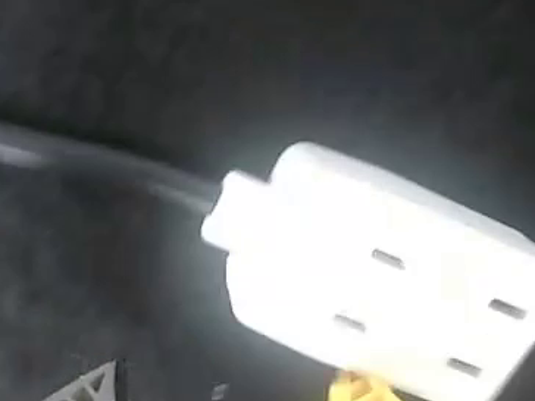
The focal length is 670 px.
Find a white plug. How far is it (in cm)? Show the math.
Position in the image: (360, 269)
Edges: (218, 203), (530, 347)
Apparent size = sqrt((530 - 218)^2 + (347 - 203)^2) = 344 px
Real size: about 6.0 cm
Depth = focal length * real size / apparent size = 670 * 6.0 / 344 = 11.7 cm
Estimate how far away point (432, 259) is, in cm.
11.0
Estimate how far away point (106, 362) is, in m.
0.13
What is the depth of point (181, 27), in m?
0.10
